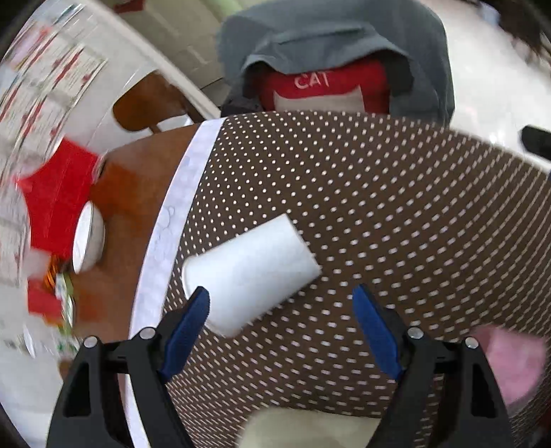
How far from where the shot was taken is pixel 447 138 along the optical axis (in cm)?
15.4

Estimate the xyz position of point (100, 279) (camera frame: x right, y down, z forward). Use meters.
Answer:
(-0.394, 0.120, 0.362)

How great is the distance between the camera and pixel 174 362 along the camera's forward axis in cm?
6.5

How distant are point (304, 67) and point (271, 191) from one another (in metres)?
0.320

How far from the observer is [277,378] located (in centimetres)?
16.3

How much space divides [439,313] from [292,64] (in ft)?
1.530

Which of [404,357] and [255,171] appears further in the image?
[255,171]

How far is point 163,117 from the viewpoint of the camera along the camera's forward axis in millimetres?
602

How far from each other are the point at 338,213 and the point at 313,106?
0.342 metres

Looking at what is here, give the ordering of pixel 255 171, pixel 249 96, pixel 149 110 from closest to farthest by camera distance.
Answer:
pixel 255 171, pixel 249 96, pixel 149 110

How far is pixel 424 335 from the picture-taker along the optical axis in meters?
0.063

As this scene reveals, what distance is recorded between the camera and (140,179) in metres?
0.371

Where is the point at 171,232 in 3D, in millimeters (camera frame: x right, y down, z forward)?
(-141, 10, 273)

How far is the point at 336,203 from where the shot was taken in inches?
7.46

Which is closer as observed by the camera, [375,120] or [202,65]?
[375,120]

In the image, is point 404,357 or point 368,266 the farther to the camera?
point 368,266

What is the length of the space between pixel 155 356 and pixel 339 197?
0.179 metres

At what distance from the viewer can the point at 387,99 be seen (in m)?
0.350

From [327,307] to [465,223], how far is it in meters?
0.141

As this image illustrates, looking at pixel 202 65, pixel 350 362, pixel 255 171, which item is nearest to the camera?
pixel 350 362

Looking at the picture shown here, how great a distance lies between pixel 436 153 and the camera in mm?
158

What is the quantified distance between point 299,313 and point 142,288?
243 mm

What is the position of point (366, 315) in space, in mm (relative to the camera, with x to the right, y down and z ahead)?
(43, 43, 91)
